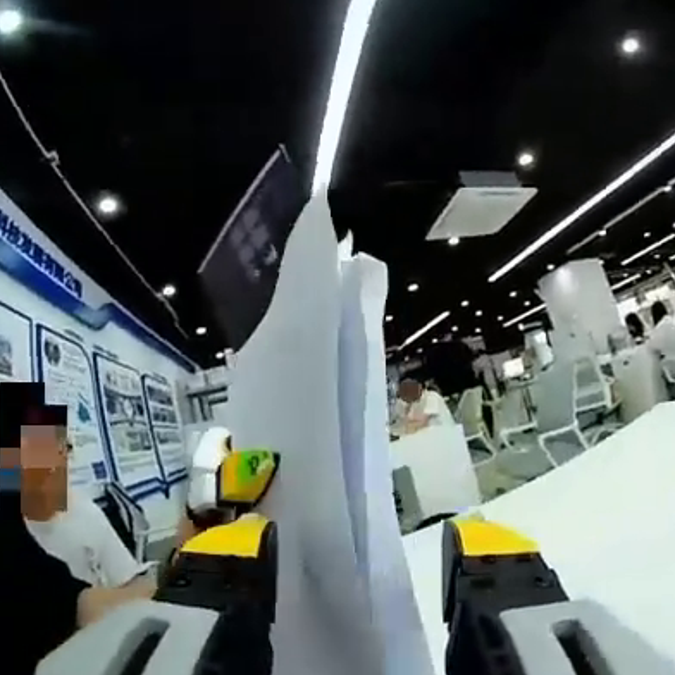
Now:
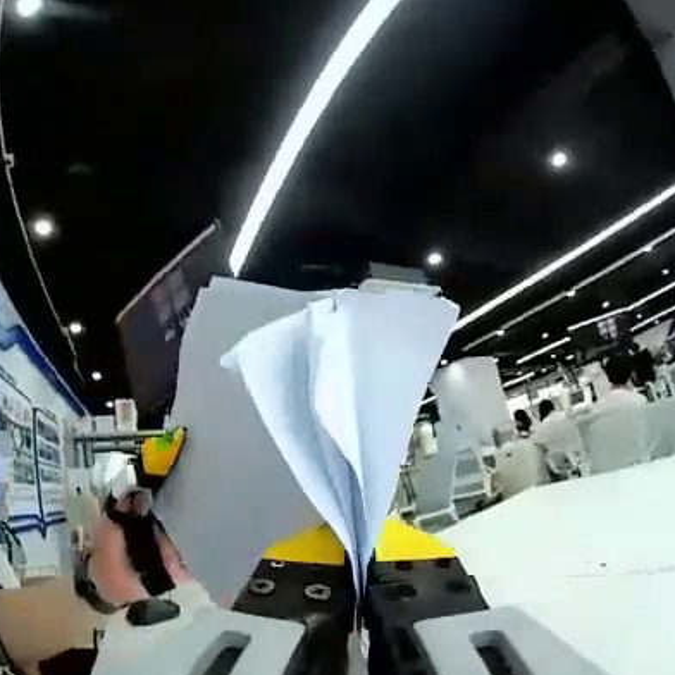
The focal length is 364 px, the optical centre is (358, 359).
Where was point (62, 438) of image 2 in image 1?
[176, 397]
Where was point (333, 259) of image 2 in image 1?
[416, 173]
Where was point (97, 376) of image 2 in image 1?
[201, 330]
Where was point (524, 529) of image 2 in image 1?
[659, 459]
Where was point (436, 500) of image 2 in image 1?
[558, 414]
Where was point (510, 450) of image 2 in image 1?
[626, 357]
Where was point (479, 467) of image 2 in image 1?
[597, 376]
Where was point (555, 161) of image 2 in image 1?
[627, 47]
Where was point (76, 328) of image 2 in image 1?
[170, 290]
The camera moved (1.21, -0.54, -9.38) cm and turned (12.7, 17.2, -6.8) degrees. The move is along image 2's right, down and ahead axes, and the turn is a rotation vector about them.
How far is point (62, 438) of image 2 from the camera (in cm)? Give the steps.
In image 1: (176, 397)
Lens distortion: too large to triangulate
Depth ≈ 328.6 cm
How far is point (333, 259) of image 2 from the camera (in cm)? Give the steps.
In image 1: (416, 173)
Lens distortion: too large to triangulate
Depth ≈ 346.6 cm
